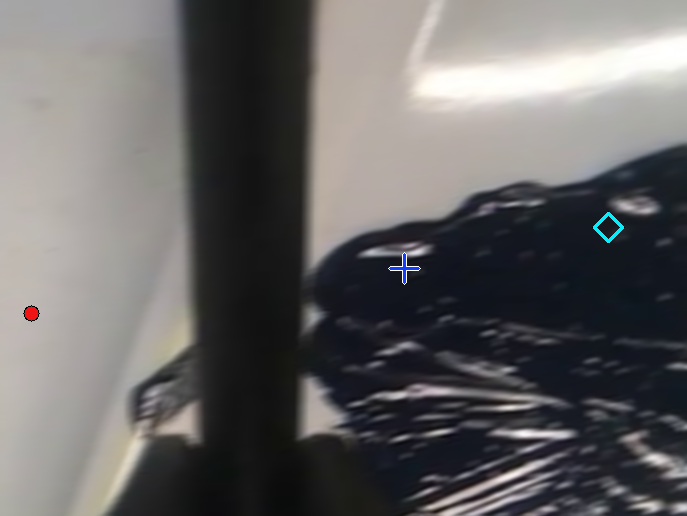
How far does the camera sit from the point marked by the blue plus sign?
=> approximately 0.150m
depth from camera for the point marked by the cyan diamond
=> approximately 0.144m
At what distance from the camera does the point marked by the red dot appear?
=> approximately 0.157m
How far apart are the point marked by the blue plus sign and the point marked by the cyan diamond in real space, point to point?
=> approximately 0.029m
